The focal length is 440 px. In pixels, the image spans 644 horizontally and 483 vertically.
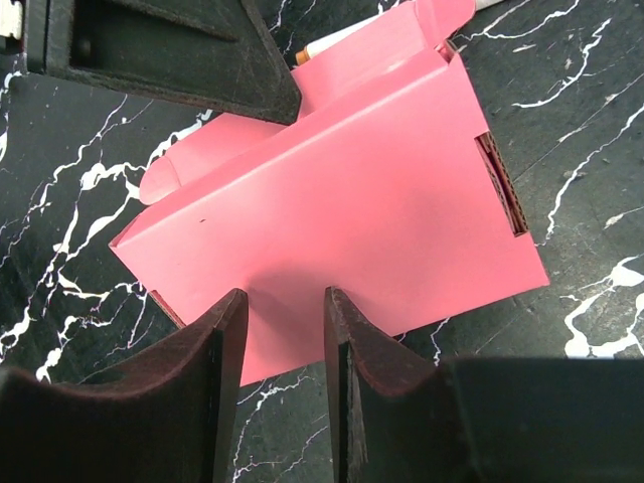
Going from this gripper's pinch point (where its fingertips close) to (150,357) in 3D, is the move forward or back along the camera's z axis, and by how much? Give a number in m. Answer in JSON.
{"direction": "back", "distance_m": 0.064}

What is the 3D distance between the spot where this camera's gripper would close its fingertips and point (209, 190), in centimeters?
4.3

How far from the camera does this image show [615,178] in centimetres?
15.4

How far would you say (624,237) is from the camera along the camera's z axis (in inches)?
5.99

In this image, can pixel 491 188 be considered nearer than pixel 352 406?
No

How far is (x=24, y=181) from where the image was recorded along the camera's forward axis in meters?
0.27

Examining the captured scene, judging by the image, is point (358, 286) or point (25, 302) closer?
point (358, 286)

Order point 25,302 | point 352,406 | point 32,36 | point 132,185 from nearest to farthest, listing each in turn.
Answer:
point 352,406, point 32,36, point 132,185, point 25,302

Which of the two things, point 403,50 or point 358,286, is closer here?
point 358,286

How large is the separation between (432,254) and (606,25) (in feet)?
0.34

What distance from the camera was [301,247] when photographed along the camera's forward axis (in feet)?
0.47

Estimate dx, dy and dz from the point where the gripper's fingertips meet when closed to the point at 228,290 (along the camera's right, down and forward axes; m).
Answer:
(-0.020, -0.002, 0.005)

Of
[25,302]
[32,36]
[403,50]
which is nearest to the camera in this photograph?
[32,36]

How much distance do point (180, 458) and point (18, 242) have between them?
26.0 centimetres

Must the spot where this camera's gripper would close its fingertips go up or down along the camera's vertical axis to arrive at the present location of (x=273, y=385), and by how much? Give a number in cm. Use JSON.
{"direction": "down", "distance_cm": 4.7}

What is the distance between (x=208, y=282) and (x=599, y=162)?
0.14 meters

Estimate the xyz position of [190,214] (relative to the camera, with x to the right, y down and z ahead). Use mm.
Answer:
(-43, -9, 142)

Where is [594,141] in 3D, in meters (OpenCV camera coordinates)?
(0.095, -0.035, 0.156)

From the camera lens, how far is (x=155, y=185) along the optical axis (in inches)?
8.20

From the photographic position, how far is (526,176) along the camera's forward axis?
164 mm

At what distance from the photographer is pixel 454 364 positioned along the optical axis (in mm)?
37

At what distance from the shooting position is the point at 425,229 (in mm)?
136

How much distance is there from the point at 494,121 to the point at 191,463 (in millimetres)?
153

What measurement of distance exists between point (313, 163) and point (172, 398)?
0.08m

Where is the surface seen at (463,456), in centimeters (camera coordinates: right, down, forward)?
(1.1, 1.7, 3.6)

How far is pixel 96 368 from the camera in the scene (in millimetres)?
241

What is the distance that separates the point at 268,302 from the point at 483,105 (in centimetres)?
11.1
